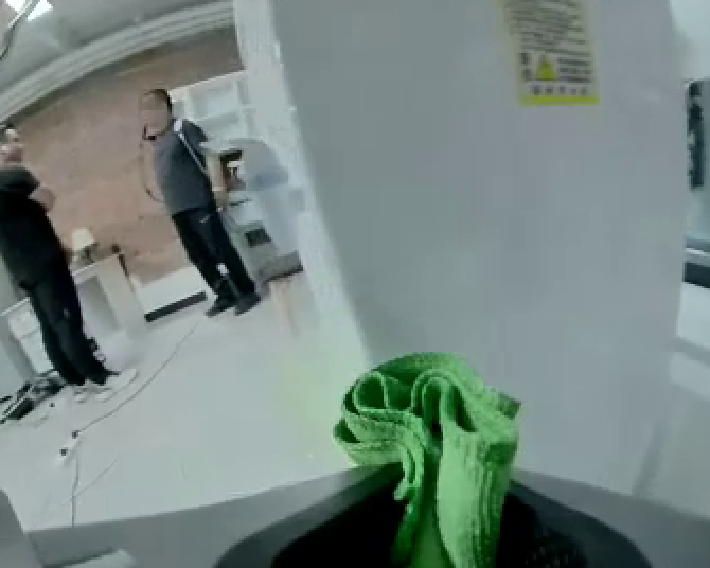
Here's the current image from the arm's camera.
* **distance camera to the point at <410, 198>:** 11.1 centimetres
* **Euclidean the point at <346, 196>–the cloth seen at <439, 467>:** 8.9 centimetres
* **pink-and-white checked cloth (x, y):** pink-and-white checked cloth not visible
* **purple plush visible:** no
